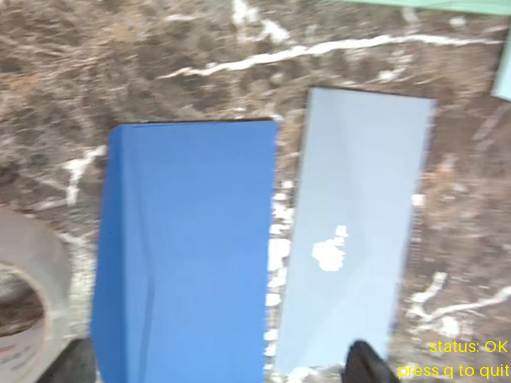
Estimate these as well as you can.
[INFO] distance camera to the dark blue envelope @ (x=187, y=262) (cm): 29.2
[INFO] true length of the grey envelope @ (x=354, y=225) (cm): 22.0
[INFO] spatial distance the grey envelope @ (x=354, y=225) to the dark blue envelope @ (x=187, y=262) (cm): 13.6
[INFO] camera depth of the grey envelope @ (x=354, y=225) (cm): 32.1
